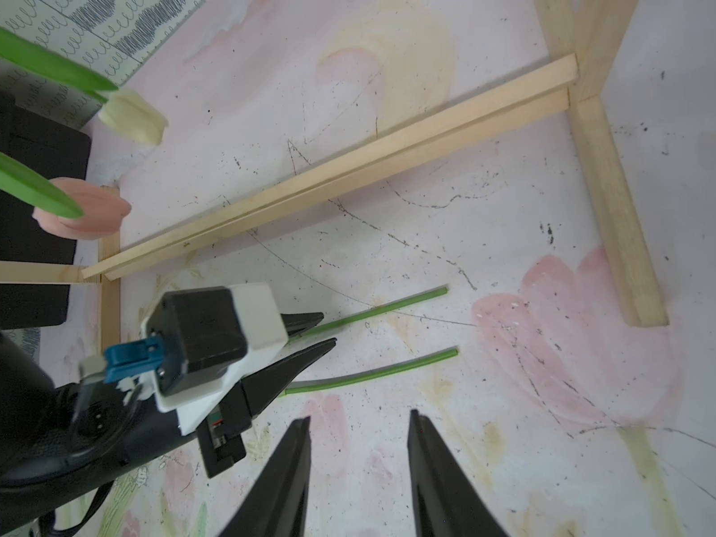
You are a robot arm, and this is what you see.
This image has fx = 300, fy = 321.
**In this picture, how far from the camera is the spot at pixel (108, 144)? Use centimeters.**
52

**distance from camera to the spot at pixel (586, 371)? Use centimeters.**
19

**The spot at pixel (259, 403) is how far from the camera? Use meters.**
0.19

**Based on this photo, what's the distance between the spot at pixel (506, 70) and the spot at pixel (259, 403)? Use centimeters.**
28

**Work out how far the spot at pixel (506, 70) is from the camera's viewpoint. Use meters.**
0.22

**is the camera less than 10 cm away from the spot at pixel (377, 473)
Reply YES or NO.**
NO

